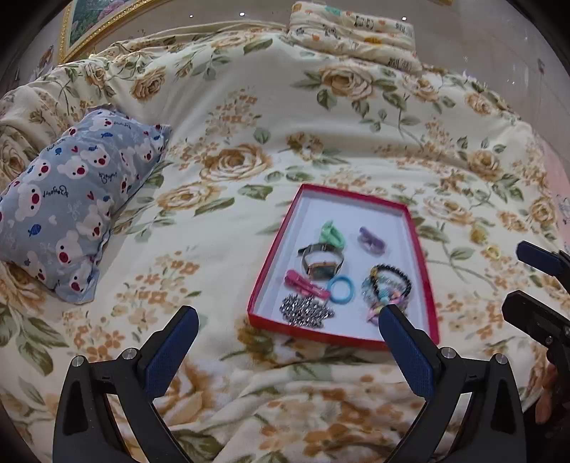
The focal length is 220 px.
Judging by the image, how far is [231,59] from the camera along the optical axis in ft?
1.414

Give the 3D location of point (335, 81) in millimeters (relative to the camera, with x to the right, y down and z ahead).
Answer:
(131, -454, 479)

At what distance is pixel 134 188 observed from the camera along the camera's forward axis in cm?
46.4

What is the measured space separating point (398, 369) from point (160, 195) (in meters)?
0.586

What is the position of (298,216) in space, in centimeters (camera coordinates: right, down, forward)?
(1.7, -4.8, 37.7)

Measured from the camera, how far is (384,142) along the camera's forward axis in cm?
55.1

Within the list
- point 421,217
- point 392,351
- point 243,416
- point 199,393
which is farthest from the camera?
point 421,217

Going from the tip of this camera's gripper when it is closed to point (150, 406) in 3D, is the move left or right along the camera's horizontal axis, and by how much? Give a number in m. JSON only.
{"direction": "left", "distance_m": 0.040}

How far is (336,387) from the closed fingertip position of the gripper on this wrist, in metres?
0.118

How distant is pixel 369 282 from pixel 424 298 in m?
0.081

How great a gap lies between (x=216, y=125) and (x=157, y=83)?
0.937ft

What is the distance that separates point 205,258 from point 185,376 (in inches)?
7.16

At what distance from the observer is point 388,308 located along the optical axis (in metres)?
0.100

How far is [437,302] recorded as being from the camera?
0.243 m

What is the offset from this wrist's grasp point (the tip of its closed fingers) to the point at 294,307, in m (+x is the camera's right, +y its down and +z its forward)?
(0.007, 0.037, 0.112)

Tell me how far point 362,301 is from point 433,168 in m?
0.554

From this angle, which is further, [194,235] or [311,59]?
[311,59]

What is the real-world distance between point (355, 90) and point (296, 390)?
26.91 inches

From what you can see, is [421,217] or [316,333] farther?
[421,217]

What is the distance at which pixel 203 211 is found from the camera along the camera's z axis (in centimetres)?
42.4

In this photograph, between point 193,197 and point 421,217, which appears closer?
point 421,217

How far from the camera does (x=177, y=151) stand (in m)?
0.526

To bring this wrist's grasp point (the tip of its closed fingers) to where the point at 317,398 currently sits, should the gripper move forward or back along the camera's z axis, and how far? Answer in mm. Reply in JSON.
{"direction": "forward", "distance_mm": 36}

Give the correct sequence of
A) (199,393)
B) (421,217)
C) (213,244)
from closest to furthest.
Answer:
(199,393) → (213,244) → (421,217)

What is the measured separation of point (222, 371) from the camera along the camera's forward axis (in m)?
0.205

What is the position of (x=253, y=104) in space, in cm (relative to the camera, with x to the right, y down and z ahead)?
(-9.4, -37.1, 49.3)

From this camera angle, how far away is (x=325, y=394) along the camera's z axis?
0.169m
